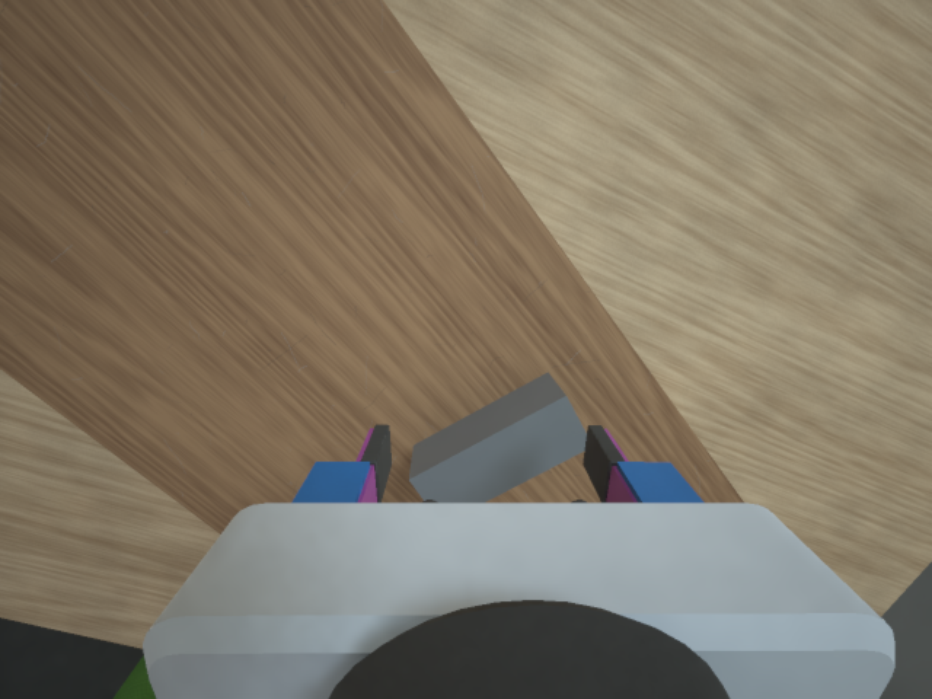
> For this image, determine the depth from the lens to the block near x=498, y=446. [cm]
17.1 centimeters
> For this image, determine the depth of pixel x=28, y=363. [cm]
17.8 centimeters
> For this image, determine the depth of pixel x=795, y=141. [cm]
17.3 centimeters
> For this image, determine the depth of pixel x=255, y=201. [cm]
16.4 centimeters
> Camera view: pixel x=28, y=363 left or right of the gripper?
left
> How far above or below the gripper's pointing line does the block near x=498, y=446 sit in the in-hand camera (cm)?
down by 1.9 centimeters
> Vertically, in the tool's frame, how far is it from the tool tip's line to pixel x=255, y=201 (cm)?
up by 8.5 centimeters
